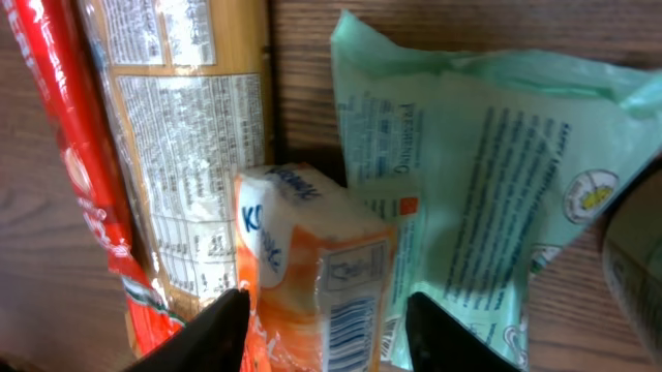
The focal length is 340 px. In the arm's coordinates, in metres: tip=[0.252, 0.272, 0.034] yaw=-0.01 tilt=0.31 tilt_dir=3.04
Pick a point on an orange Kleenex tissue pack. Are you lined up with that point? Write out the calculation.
Orange Kleenex tissue pack: pixel (316, 244)
Going straight down, the gripper lands at: (327, 307)
Offset right in the image: about 0.000 m
Offset up in the image: about 0.026 m
Image right, in the arm's axes = (cos(yaw), sin(yaw)) = (cos(-0.01), sin(-0.01)) = (1.000, -0.010)
Image up, in the arm's axes = (-sin(yaw), cos(yaw)) = (0.010, 1.000)
Move = offset right * image right + offset up * image up = 0.000 * (1.000, -0.010) + 0.026 * (0.010, 1.000) = (0.000, 0.026) m
Goal = tip + move = (0.252, 0.272) + (0.000, 0.026) = (0.252, 0.298) m
Distance to move = sqrt(0.000^2 + 0.026^2) = 0.026 m
Lined up (within 0.02 m)? 0.026 >= 0.02, so no
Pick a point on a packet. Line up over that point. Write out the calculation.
Packet: pixel (511, 135)
Going straight down, the gripper lands at: (327, 307)
Offset right in the image: about 0.041 m
Offset up in the image: about 0.048 m
Image right, in the arm's axes = (cos(yaw), sin(yaw)) = (cos(-0.01), sin(-0.01)) = (1.000, -0.010)
Image up, in the arm's axes = (-sin(yaw), cos(yaw)) = (0.010, 1.000)
Move = offset right * image right + offset up * image up = 0.041 * (1.000, -0.010) + 0.048 * (0.010, 1.000) = (0.041, 0.048) m
Goal = tip + move = (0.252, 0.272) + (0.041, 0.048) = (0.293, 0.320) m
Distance to move = sqrt(0.041^2 + 0.048^2) = 0.063 m
Already lined up (within 0.02 m)? 0.063 >= 0.02, so no
